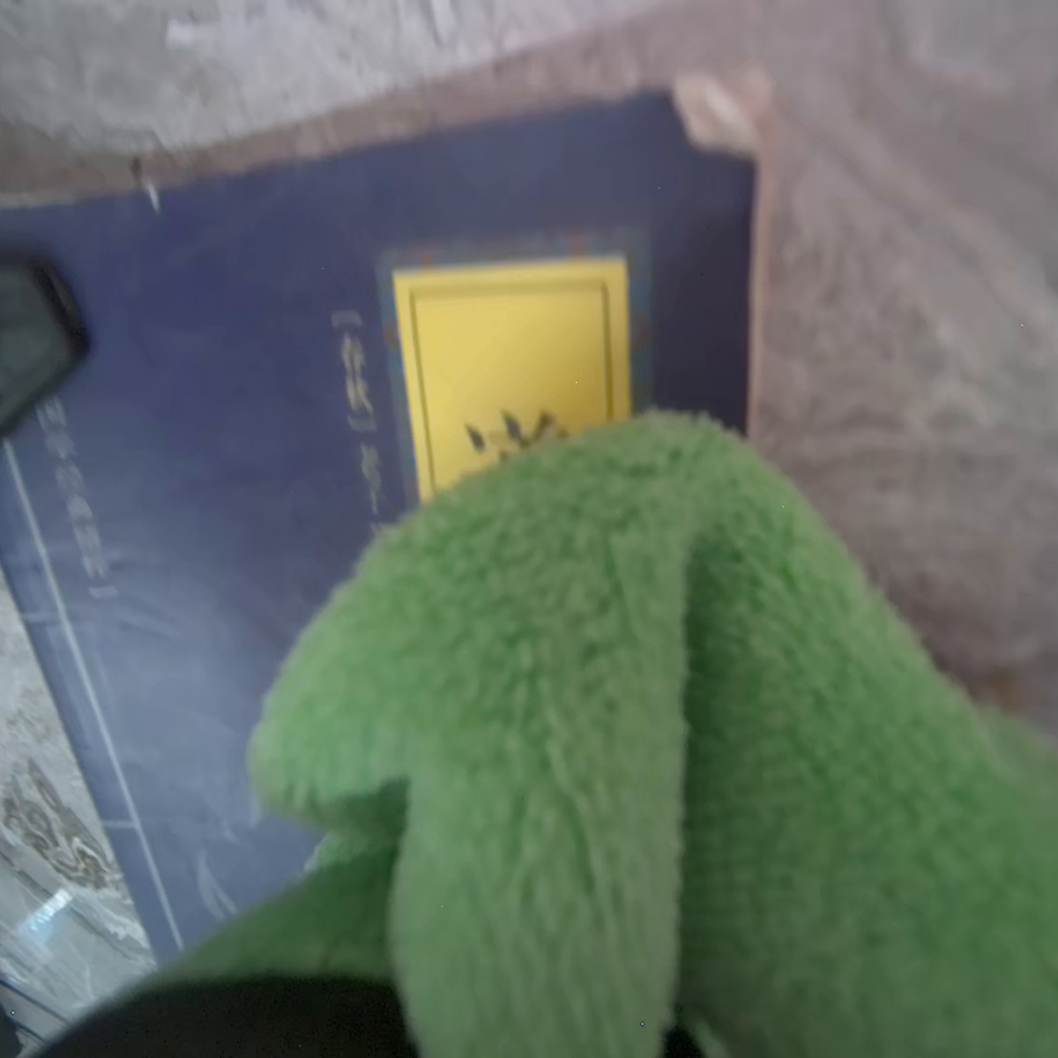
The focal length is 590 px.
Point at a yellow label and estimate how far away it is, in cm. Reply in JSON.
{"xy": [513, 357], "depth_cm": 8.1}
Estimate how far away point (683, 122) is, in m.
0.069
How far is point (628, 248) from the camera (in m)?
0.074
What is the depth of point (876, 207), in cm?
6.6
